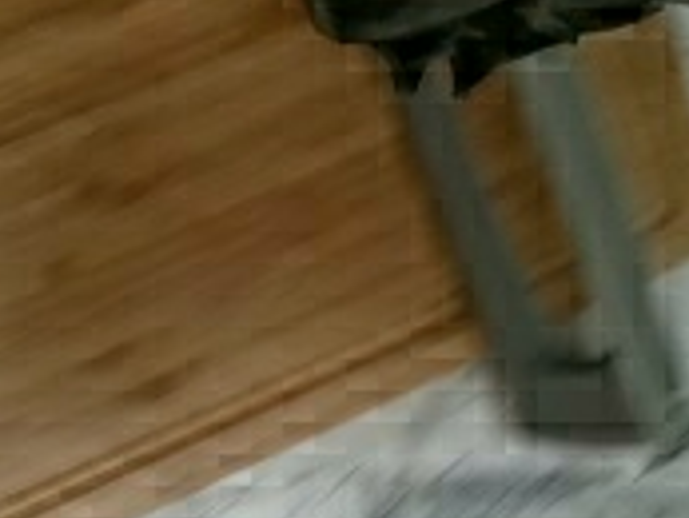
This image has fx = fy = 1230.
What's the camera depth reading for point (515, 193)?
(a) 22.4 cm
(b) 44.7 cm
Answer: b
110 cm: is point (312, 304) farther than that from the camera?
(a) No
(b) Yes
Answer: a
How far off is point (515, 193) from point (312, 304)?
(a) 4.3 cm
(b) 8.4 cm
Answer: b
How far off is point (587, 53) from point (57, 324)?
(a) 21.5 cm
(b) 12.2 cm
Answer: a
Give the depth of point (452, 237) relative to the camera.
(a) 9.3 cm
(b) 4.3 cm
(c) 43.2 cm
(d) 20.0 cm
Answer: c
